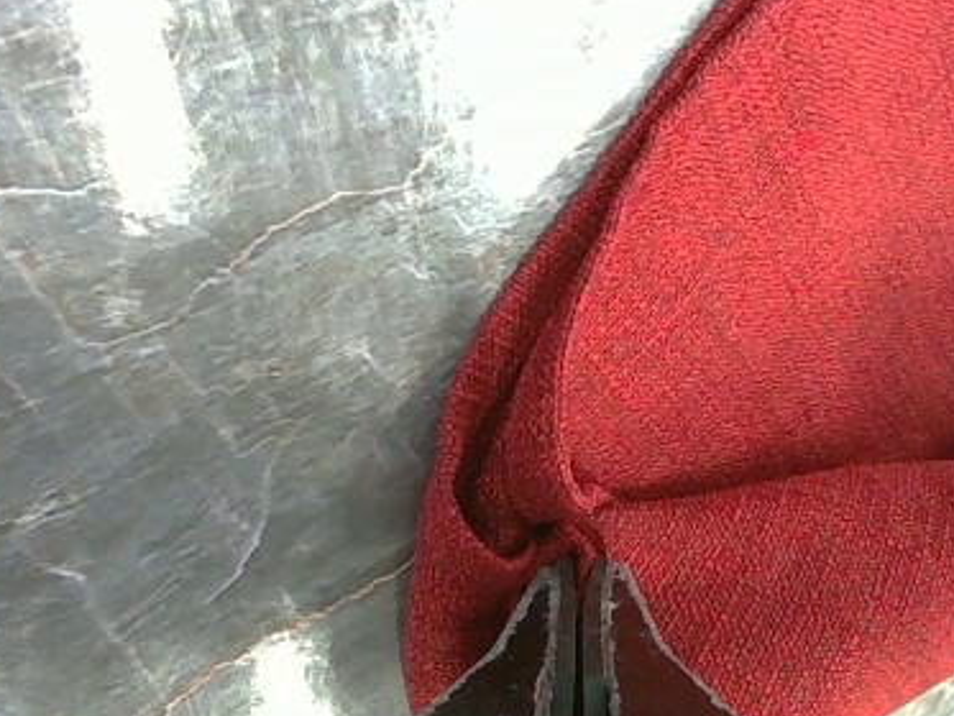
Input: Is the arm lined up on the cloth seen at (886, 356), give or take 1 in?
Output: No
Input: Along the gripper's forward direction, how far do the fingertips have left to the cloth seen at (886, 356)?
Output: 6.0 cm
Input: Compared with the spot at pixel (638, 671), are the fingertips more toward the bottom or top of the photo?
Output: Top
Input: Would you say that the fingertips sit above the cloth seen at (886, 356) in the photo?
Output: No
